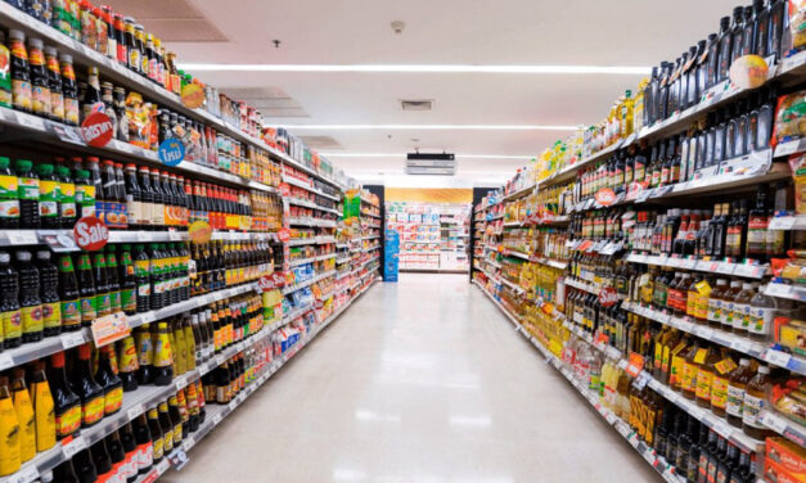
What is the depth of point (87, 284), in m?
1.80
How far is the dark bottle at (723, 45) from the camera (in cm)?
203.1
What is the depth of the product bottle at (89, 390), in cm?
181.2
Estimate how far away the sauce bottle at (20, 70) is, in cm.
151.0
